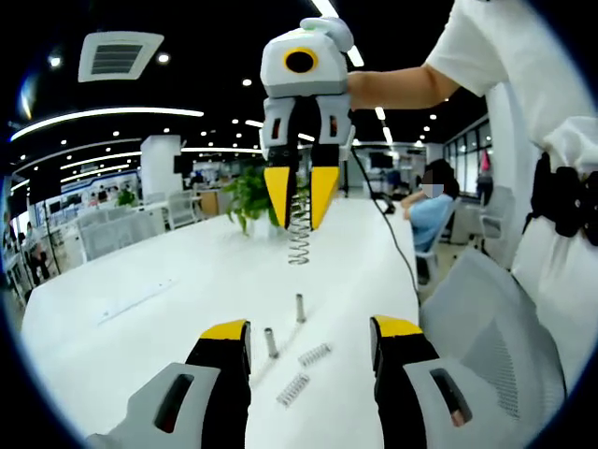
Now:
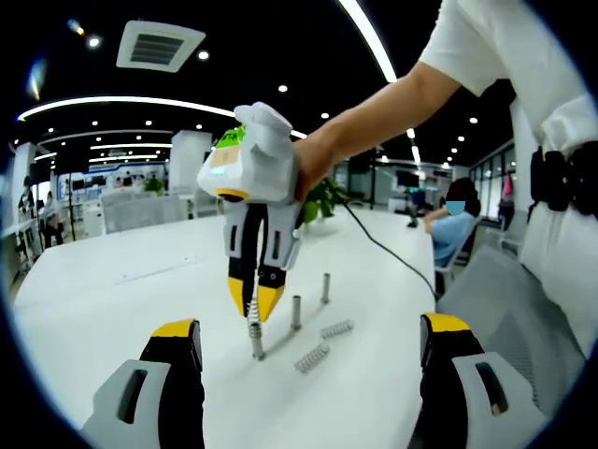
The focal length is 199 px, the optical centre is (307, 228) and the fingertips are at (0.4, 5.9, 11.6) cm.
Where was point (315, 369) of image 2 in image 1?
[297, 400]
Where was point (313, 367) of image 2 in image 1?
[295, 397]
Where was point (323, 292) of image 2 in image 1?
[298, 312]
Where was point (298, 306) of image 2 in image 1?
[271, 338]
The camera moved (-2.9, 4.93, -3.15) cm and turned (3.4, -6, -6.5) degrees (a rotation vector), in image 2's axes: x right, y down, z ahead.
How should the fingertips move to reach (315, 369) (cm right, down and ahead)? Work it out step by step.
Same point in image 1: (297, 400)
Lens distortion: too large to triangulate
Depth by eye ~ 19.8 cm
Right of the camera ~ 1.0 cm
Down from the camera ~ 17.3 cm
Offset = (right, down, depth) - fingertips = (1.0, 17.3, 19.8) - (0.4, 5.9, 11.6) = (0.6, 11.4, 8.2) cm
Is that point where the fingertips would close? no
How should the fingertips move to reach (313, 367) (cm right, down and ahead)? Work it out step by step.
Same point in image 1: (295, 397)
Lens distortion: too large to triangulate
Depth by eye ~ 20.3 cm
Right of the camera ~ 0.8 cm
Down from the camera ~ 17.2 cm
Offset = (right, down, depth) - fingertips = (0.8, 17.2, 20.3) - (0.4, 5.9, 11.6) = (0.4, 11.3, 8.7) cm
Is that point where the fingertips would close? no
